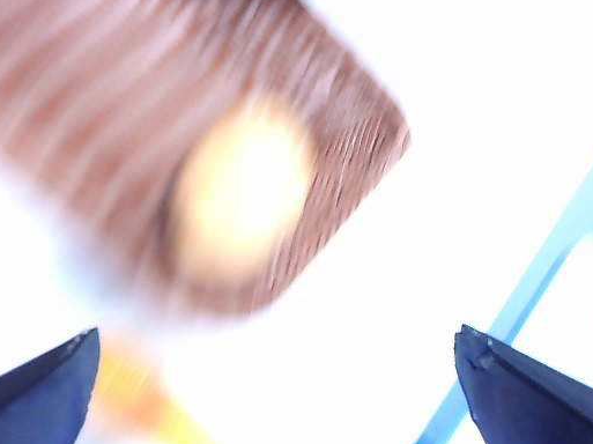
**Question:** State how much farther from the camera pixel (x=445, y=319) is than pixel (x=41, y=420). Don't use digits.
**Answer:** Twelve inches.

